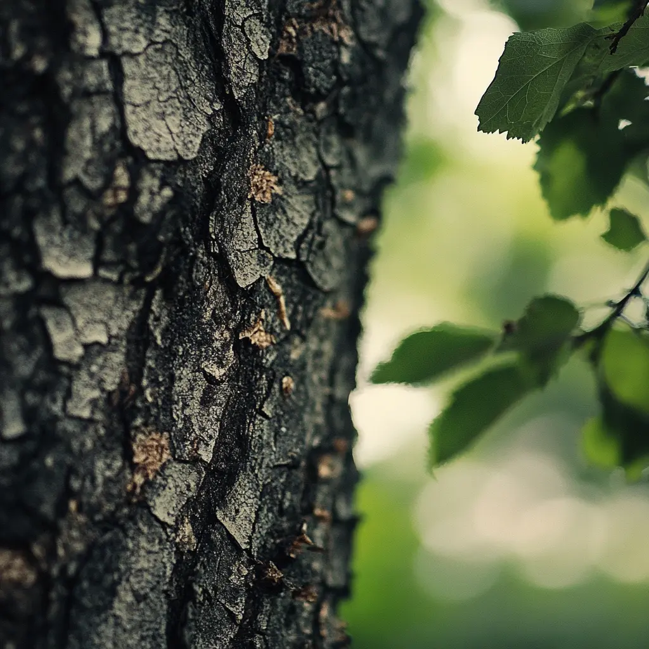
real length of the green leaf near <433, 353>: 50 millimetres
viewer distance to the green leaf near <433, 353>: 351 millimetres
